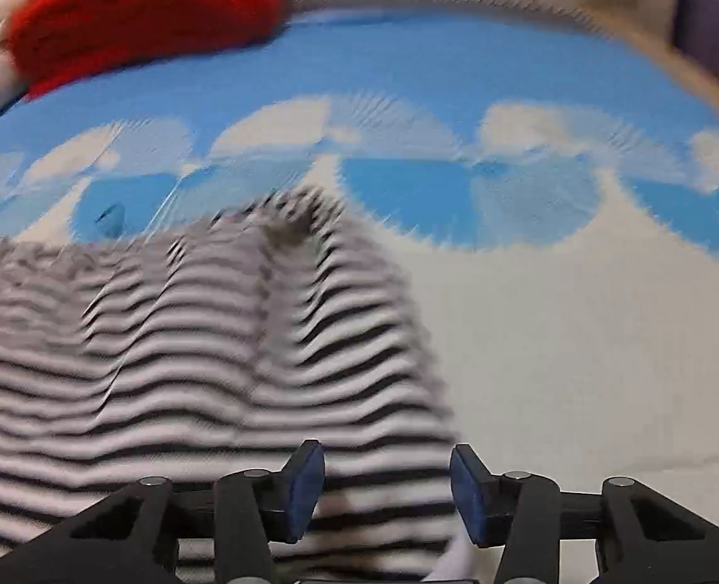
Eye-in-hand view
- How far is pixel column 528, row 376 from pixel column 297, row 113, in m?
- ~0.436 m
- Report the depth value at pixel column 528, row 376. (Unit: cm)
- ~27.1 cm
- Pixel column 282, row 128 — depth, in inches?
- ~20.9 in
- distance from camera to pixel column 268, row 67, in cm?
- ~69.9 cm
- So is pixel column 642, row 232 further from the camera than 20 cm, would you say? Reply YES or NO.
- YES
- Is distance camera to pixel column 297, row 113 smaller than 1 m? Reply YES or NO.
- YES
